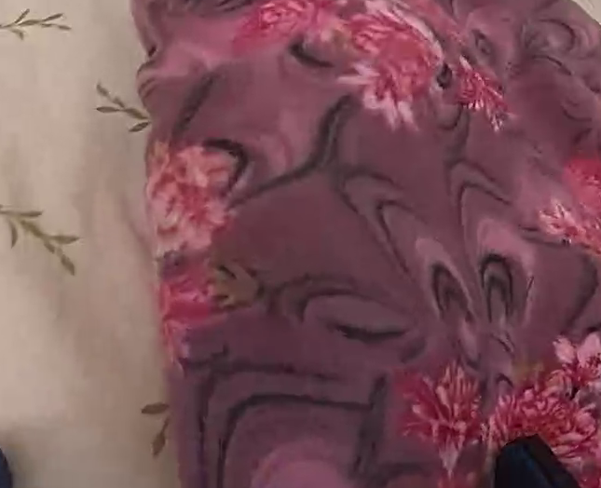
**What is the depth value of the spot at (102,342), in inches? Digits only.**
4.5

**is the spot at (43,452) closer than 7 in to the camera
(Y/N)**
Y

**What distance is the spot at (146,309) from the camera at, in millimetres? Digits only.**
121

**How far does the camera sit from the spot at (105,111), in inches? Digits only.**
5.7

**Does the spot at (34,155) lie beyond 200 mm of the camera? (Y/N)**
N

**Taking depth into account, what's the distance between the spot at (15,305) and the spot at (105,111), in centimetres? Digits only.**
6.0

